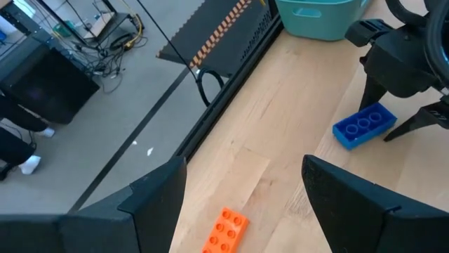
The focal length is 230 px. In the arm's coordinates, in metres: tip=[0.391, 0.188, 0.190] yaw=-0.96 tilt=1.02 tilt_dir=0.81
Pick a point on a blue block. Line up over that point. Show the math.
Blue block: at (365, 125)
Where the gripper would land: (288, 241)
Offset right in the image ~ 0.116 m
Offset up in the image ~ 0.119 m
Image right, in the arm's axes = (cos(yaw), sin(yaw)) = (cos(-0.96), sin(-0.96)) = (0.574, -0.819)
Image up, in the arm's axes = (-sin(yaw), cos(yaw)) = (0.819, 0.574)
Move = offset right * image right + offset up * image up = 0.116 * (0.574, -0.819) + 0.119 * (0.819, 0.574) = (0.164, -0.027) m
Goal = tip + move = (0.391, 0.188) + (0.164, -0.027) = (0.555, 0.161) m
Length of the move = sqrt(0.164**2 + (-0.027)**2) = 0.166 m
Already lined up (within 0.02 m)? 0.166 >= 0.02, so no
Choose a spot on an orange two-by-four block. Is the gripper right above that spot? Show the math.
Orange two-by-four block: at (231, 223)
Where the gripper would land: (288, 241)
Offset right in the image ~ -0.060 m
Offset up in the image ~ 0.019 m
Image right, in the arm's axes = (cos(yaw), sin(yaw)) = (cos(-0.96), sin(-0.96)) = (0.574, -0.819)
Image up, in the arm's axes = (-sin(yaw), cos(yaw)) = (0.819, 0.574)
Move = offset right * image right + offset up * image up = -0.060 * (0.574, -0.819) + 0.019 * (0.819, 0.574) = (-0.019, 0.060) m
Goal = tip + move = (0.391, 0.188) + (-0.019, 0.060) = (0.372, 0.248) m
Length of the move = sqrt((-0.019)**2 + 0.060**2) = 0.063 m
Lined up (within 0.02 m)? 0.063 >= 0.02, so no
